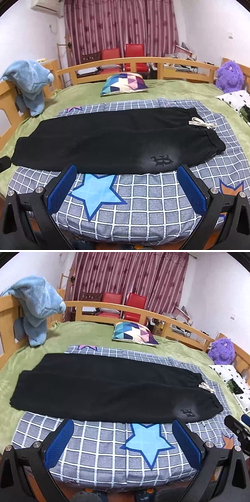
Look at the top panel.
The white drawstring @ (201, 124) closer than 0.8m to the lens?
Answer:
Yes.
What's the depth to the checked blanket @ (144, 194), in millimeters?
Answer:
About 273mm.
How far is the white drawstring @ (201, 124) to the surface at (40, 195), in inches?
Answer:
About 21.6in.
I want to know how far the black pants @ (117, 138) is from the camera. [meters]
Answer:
About 0.425m.
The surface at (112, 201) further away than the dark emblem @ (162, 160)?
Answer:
No.
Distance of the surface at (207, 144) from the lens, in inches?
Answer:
About 14.2in.
